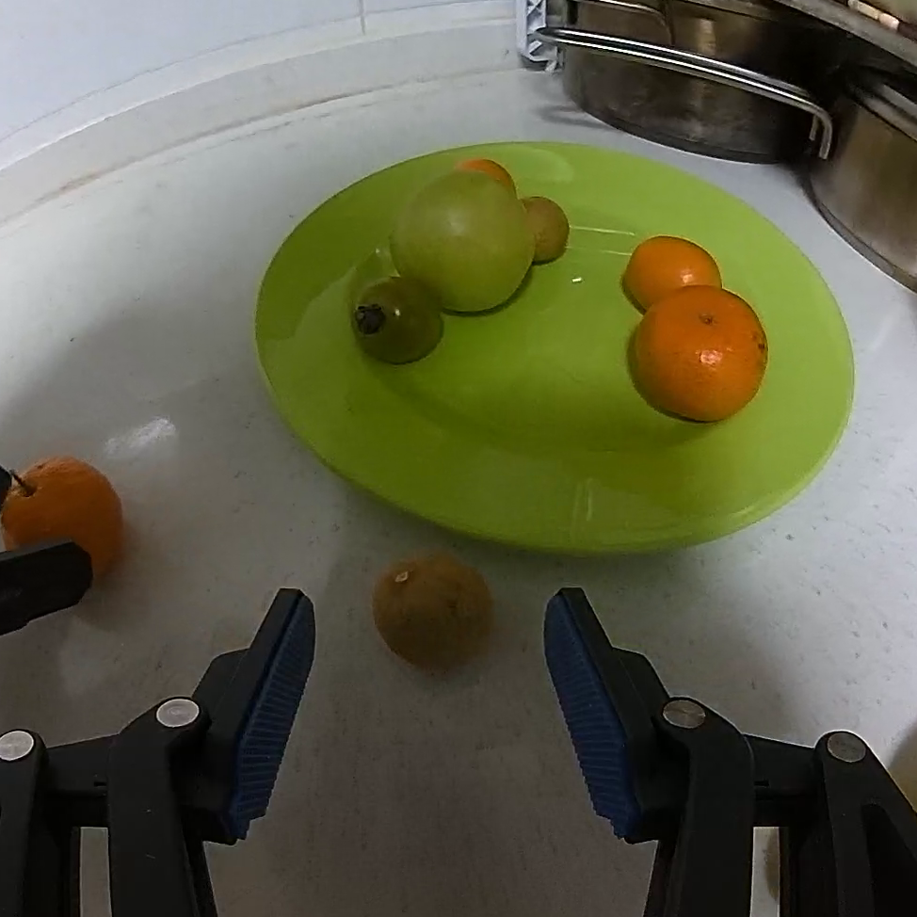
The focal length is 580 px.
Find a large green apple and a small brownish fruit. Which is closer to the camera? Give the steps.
Large green apple: at (464, 241), depth: about 17.7 cm
Small brownish fruit: at (433, 608), depth: about 12.5 cm
Comparison: 12.5 < 17.7
Closer to the camera: small brownish fruit
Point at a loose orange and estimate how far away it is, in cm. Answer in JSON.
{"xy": [69, 511], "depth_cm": 13.9}
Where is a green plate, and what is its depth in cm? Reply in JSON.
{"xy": [780, 458], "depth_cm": 14.5}
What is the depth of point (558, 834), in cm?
11.0
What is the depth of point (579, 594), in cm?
11.3
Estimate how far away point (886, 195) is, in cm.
20.2
